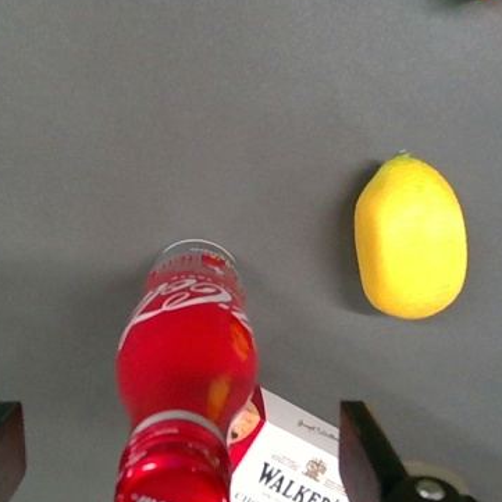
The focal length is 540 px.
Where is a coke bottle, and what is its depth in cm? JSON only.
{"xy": [181, 420], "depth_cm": 13.8}
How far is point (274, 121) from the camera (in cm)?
28.9
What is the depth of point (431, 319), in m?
0.309
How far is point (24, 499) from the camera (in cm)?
32.3
